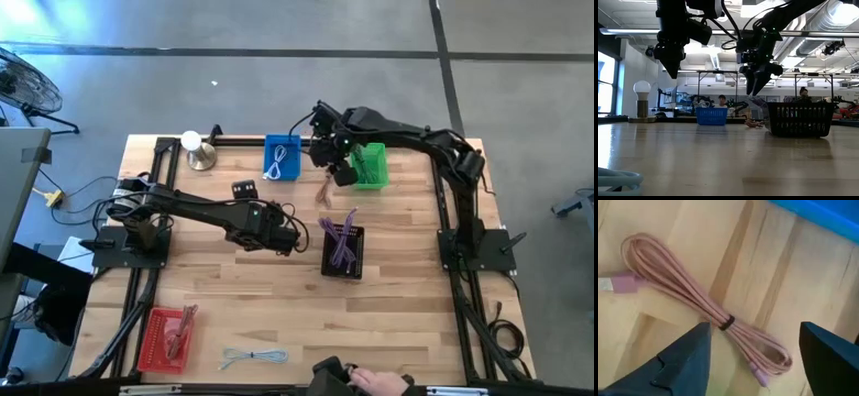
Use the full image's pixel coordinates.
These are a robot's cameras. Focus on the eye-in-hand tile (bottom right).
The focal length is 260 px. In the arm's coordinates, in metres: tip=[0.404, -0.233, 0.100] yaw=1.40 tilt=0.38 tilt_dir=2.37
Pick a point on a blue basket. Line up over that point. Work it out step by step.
Blue basket: pixel (851, 201)
Where the gripper would land: (719, 303)
Gap right in the image ≈ 0.113 m
Gap up in the image ≈ 0.087 m
Image right, in the arm's axes = (cos(yaw), sin(yaw)) = (cos(1.40), sin(1.40)) = (0.170, 0.985)
Image up, in the arm's axes = (-sin(yaw), cos(yaw)) = (-0.985, 0.170)
Move = gap right · image right + gap up · image up = 0.113 · (0.170, 0.985) + 0.087 · (-0.985, 0.170) = (-0.066, 0.126) m
New position = tip + move = (0.404, -0.233) + (-0.066, 0.126) = (0.338, -0.107) m
Distance to move = √((-0.066)² + 0.126²) = 0.142 m
Lined up before moving (within 0.02 m)? 0.142 ≥ 0.02, so no
